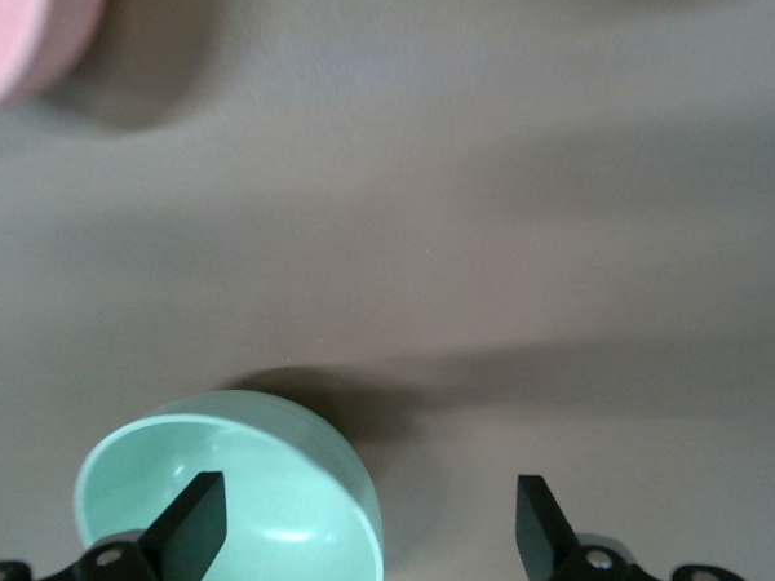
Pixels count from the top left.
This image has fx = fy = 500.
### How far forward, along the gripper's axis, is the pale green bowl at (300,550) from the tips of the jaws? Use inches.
About 3.5 inches

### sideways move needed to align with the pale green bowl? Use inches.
Left by 1.8 inches

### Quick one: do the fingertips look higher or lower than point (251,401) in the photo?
Lower

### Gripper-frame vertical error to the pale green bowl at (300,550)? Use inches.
Down by 3.2 inches

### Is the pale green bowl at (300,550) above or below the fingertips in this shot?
Below

